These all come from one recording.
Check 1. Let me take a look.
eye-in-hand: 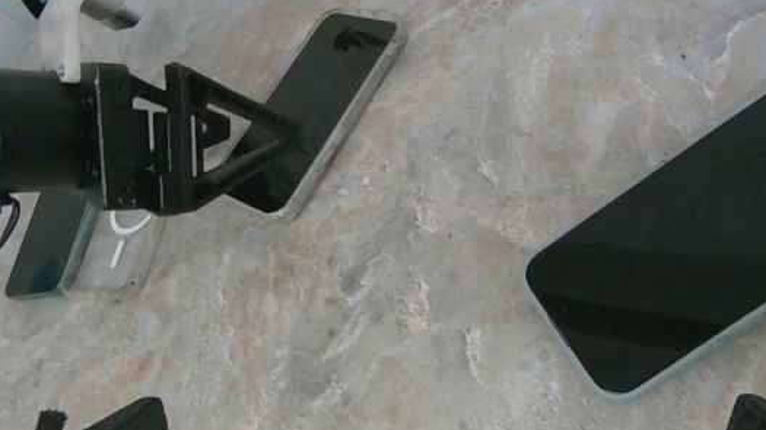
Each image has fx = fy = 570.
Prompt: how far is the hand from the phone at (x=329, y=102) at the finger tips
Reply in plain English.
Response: The phone at (x=329, y=102) sits 0.288 m from the gripper's fingertips.

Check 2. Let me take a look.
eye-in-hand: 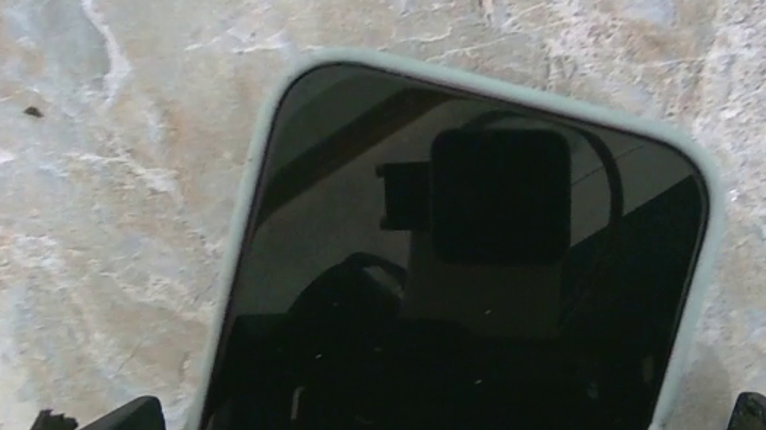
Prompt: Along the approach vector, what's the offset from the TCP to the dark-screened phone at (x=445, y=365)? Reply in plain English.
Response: The remaining forward travel before the fingers are even with the dark-screened phone at (x=445, y=365) is 0.007 m.

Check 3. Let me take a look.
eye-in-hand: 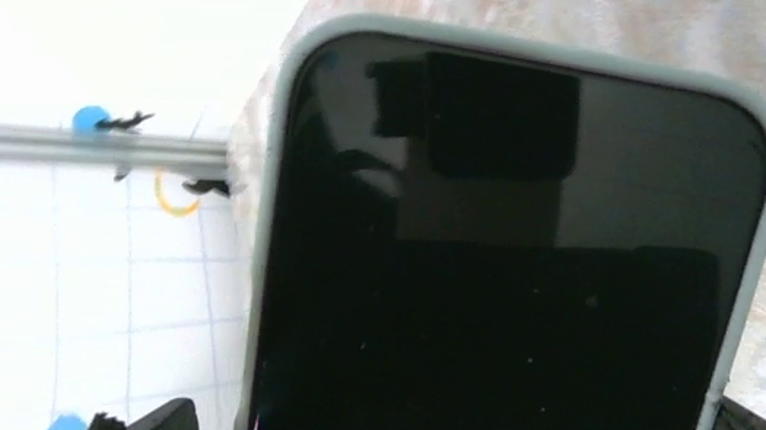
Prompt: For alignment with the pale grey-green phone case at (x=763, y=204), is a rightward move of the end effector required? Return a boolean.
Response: True

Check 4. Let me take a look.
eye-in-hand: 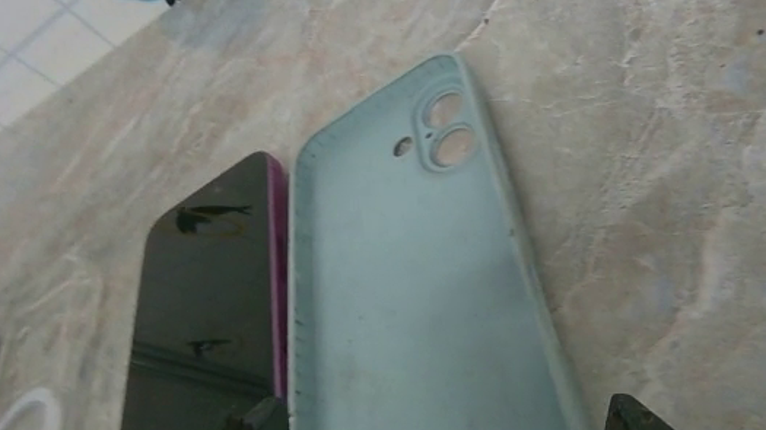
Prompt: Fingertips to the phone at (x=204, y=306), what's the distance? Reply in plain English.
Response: Distance from the claw tips to the phone at (x=204, y=306) is estimated at 0.127 m.

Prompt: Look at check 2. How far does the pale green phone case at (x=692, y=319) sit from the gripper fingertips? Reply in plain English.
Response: Distance from the fingertips to the pale green phone case at (x=692, y=319): 0.045 m.

